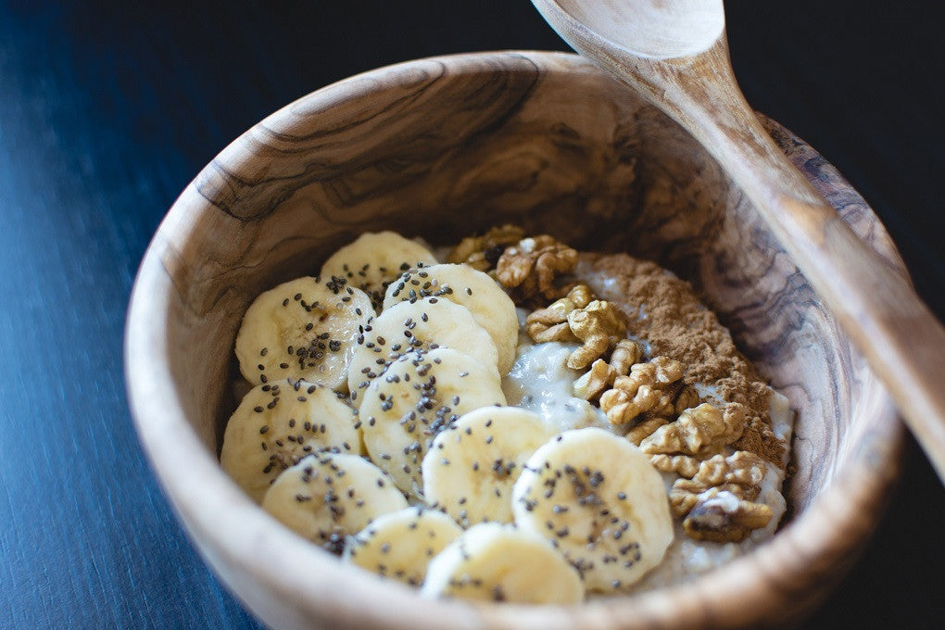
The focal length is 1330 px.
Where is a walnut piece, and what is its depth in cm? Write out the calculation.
Pixel: (698, 432)
Opposite edges: (641, 445), (743, 421)
Span in the image = √((743 − 641)² + (445 − 421)²) = 105 px
True span ≈ 2.1 cm
Distance from the camera = focal length × true span / span in the image = 1330 × 2.1 / 105 = 26.6 cm
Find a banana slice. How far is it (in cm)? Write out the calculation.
Pixel: (596, 505)
Opposite edges: (540, 448), (654, 566)
Span in the image = √((654 − 540)² + (566 − 448)²) = 164 px
True span ≈ 3.1 cm
Distance from the camera = focal length × true span / span in the image = 1330 × 3.1 / 164 = 25.1 cm
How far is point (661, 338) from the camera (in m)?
0.291
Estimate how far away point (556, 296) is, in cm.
30.2
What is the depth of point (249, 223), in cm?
28.0
